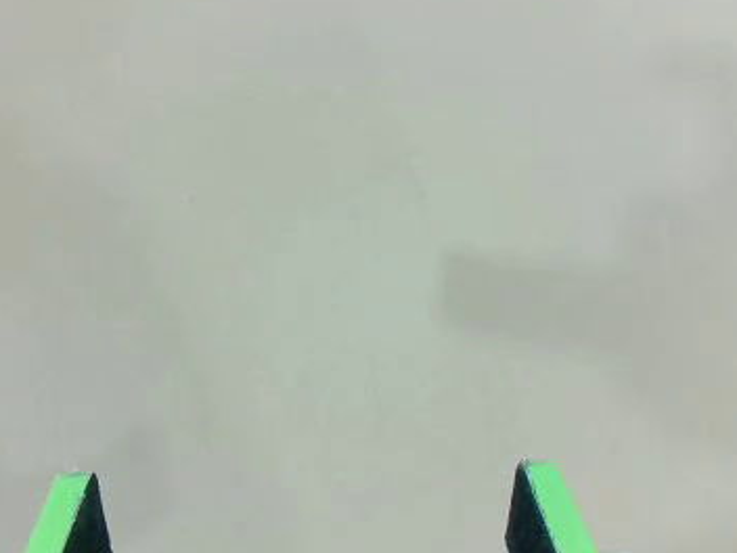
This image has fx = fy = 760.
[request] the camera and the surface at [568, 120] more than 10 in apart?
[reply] yes
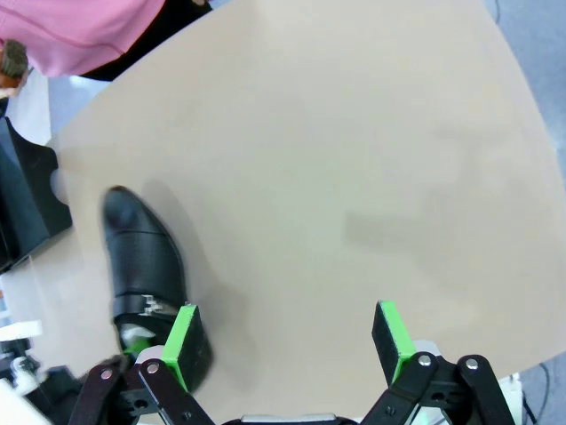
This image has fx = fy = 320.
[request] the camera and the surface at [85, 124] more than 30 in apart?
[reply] no
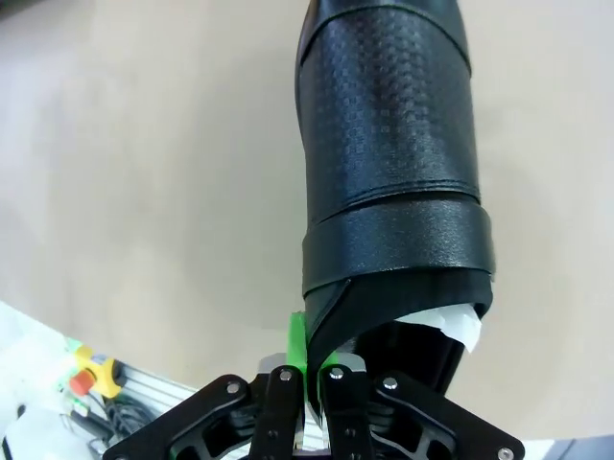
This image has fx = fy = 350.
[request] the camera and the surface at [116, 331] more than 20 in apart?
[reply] no
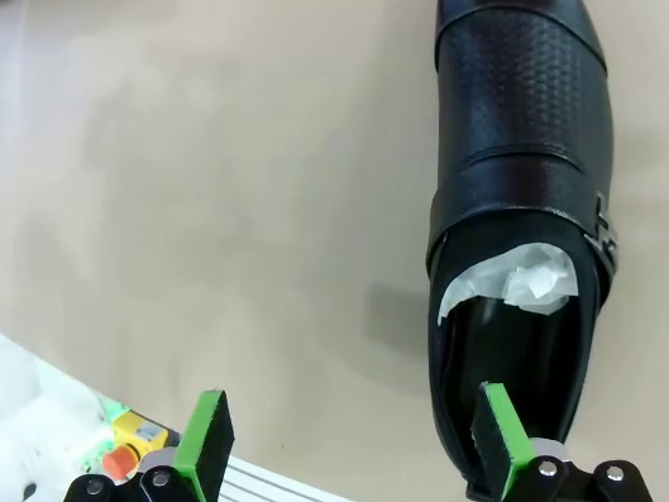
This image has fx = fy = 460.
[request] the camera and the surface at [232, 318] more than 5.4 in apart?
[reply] yes
